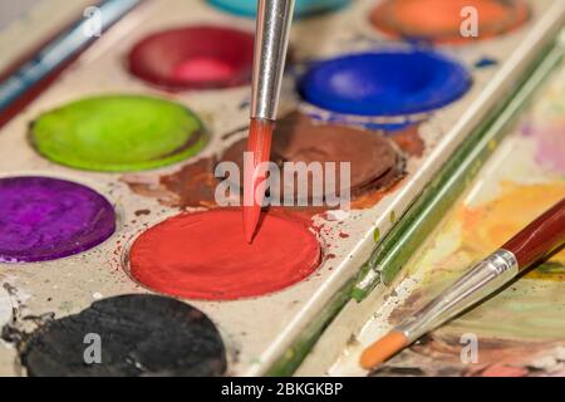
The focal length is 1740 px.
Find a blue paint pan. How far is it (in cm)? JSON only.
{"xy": [384, 83], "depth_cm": 32.2}
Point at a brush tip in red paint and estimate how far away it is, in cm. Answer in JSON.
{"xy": [256, 173], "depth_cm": 26.4}
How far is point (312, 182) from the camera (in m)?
0.283
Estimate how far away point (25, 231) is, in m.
0.272
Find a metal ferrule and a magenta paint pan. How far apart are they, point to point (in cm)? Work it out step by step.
Metal ferrule: at (462, 294), depth ~ 25.5 cm
Magenta paint pan: at (193, 58), depth ~ 33.9 cm
Offset in the image plane ~ 6.0 cm
Depth offset = 33.9 - 25.5 = 8.4 cm
Distance = sqrt(offset in the image plane**2 + depth offset**2) = sqrt(6.0**2 + 8.4**2) = 10.3 cm
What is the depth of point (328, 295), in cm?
25.5
